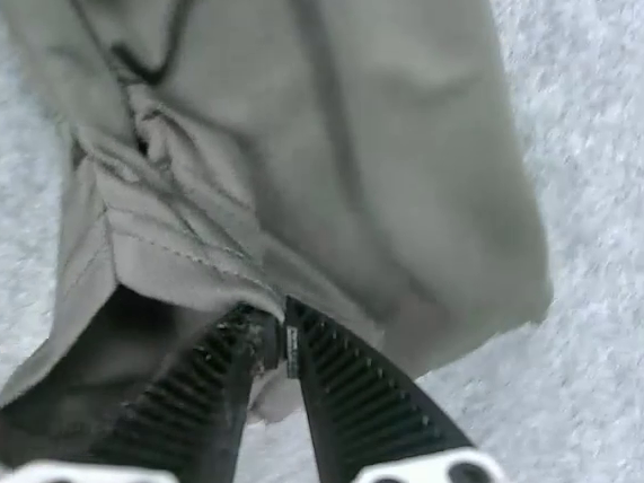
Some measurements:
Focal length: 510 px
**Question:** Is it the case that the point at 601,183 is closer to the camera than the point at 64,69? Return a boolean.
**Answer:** False

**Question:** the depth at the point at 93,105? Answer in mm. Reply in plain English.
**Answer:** I'd estimate 146 millimeters.

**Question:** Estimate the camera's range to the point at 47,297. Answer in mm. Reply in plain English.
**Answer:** 180 millimeters.

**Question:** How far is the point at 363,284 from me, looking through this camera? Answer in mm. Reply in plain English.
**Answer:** It's about 188 millimeters away.

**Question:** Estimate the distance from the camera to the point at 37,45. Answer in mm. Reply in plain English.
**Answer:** The point at 37,45 sits about 140 millimeters away.

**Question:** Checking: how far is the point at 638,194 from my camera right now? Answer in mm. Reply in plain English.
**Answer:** Approximately 223 millimeters.

